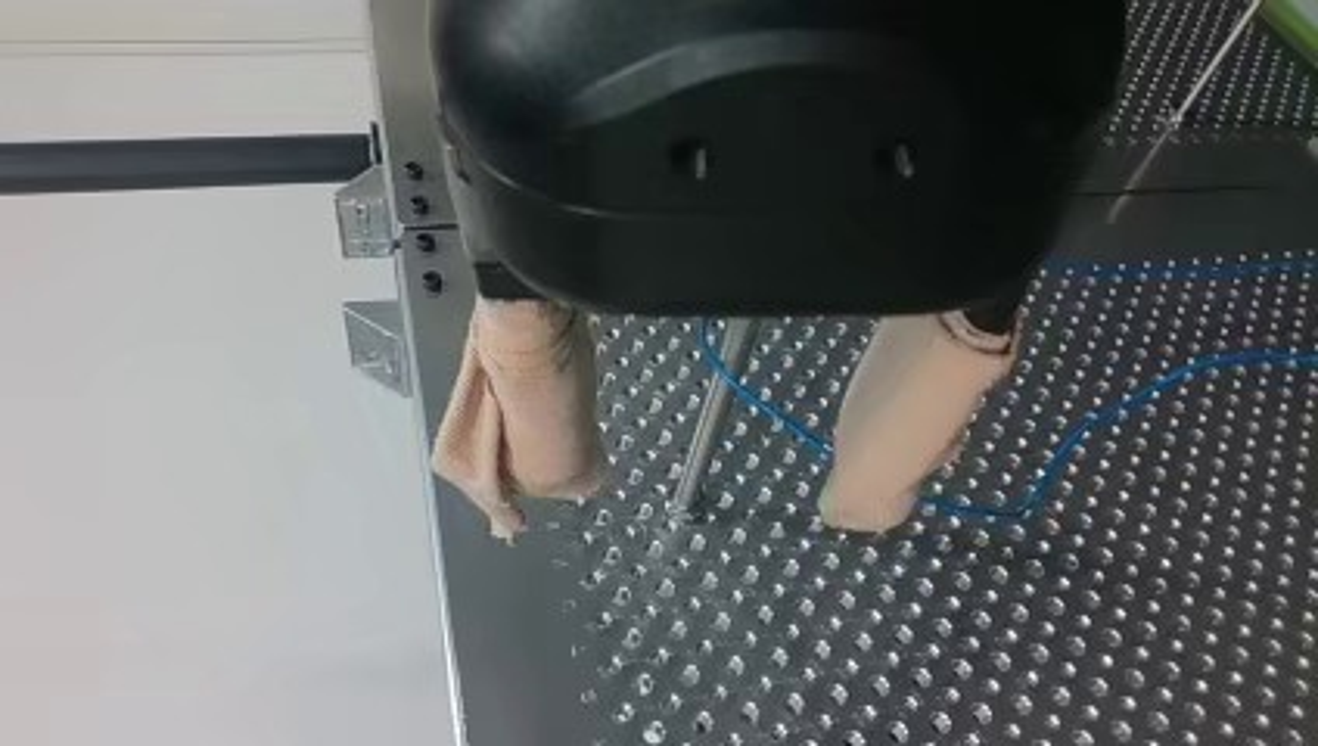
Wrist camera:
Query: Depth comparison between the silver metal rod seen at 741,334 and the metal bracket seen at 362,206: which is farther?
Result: It's the metal bracket.
